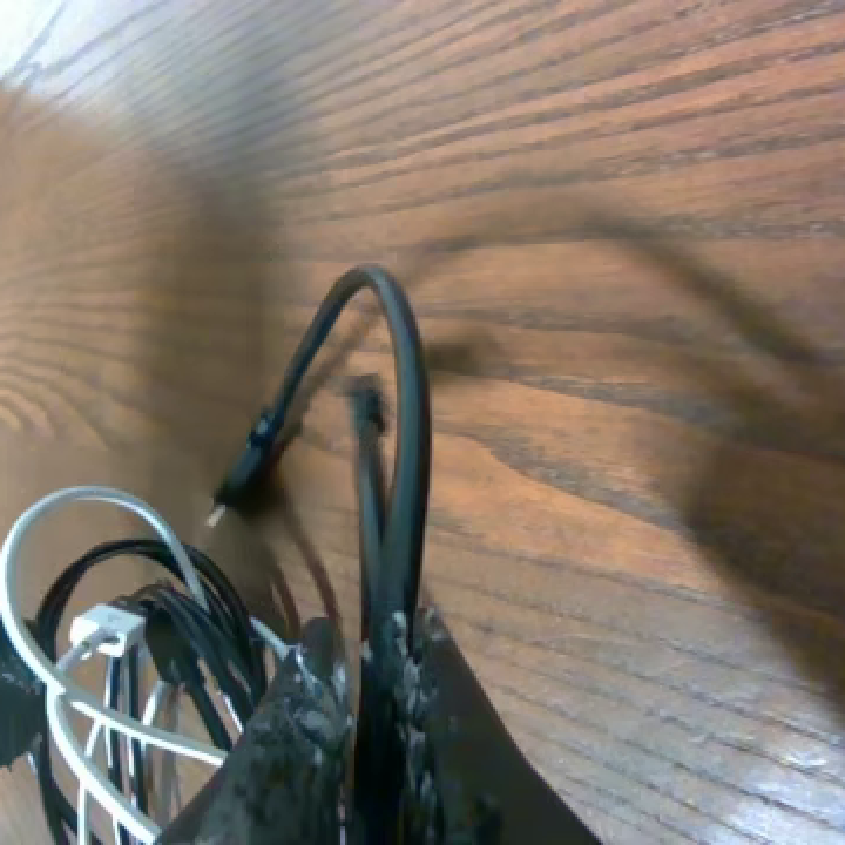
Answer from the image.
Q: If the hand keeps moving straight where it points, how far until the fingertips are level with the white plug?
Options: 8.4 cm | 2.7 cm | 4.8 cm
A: 8.4 cm
